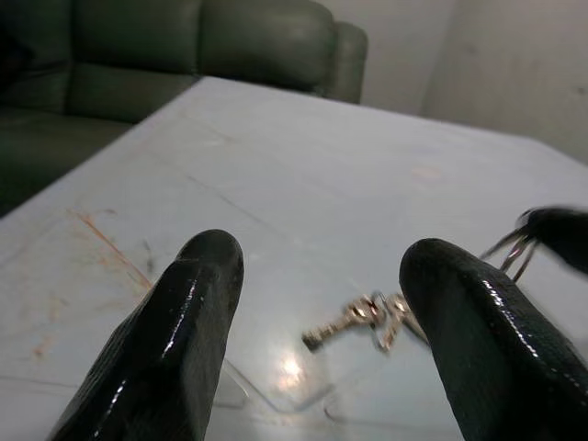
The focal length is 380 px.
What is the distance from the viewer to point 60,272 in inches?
8.70

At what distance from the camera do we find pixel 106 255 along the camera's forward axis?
0.793 ft

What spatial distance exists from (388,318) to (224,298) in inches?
6.65

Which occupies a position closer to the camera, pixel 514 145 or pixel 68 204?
pixel 68 204

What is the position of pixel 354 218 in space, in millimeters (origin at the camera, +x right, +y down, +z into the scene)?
(52, 0, 349)

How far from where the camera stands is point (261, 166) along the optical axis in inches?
16.77

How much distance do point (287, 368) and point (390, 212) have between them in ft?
0.74

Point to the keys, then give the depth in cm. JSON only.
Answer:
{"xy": [368, 317], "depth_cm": 22.6}

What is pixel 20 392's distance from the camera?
0.508ft

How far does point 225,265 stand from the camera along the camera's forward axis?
0.281 ft

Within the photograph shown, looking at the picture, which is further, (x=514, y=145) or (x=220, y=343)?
(x=514, y=145)

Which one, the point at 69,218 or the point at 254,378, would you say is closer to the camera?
the point at 254,378

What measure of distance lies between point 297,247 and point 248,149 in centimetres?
22.0

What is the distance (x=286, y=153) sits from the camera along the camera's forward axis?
18.88 inches

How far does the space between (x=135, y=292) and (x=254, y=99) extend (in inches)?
23.51

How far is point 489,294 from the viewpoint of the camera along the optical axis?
7.0 cm

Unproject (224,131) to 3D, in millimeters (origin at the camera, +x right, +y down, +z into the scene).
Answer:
(-102, -120, 519)

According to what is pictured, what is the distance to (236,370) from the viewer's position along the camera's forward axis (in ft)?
0.59
